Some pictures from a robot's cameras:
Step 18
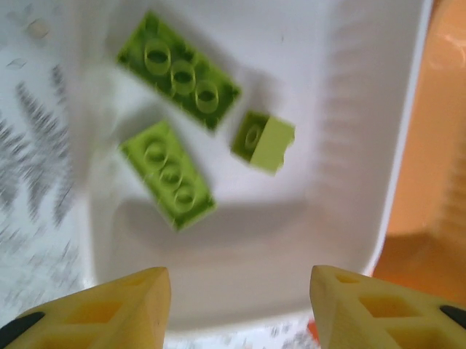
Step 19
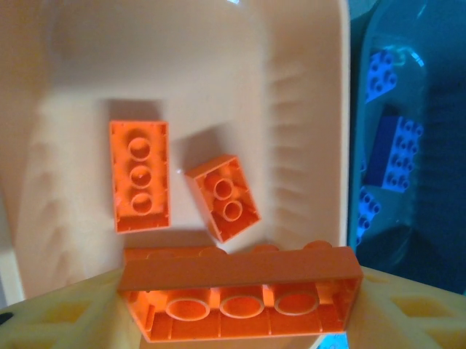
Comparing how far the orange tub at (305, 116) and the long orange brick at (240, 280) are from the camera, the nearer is the long orange brick.
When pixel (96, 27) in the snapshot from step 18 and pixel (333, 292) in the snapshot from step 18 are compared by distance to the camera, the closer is pixel (333, 292) in the snapshot from step 18.
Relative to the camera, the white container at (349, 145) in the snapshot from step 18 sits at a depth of 7 in.
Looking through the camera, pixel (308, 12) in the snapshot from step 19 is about 6 in away.
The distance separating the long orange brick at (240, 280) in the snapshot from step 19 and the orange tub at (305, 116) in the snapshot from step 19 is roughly 5 in.
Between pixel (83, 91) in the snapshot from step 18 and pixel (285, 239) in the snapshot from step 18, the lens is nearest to pixel (83, 91) in the snapshot from step 18.
